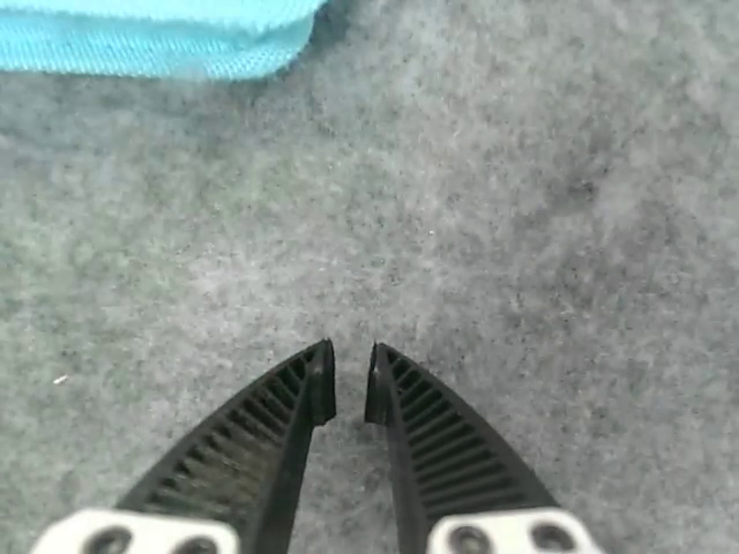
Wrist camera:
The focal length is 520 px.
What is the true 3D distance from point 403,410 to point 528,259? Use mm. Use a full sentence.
The real-world distance between point 403,410 and point 528,259 is approximately 64 millimetres.
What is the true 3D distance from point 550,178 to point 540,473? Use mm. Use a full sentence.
The real-world distance between point 550,178 and point 540,473 is approximately 82 millimetres.
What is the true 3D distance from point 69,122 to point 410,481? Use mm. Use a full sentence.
The real-world distance between point 69,122 and point 410,481 is approximately 124 millimetres.
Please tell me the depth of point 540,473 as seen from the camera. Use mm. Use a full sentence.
The distance from the camera to point 540,473 comes out to 141 millimetres.
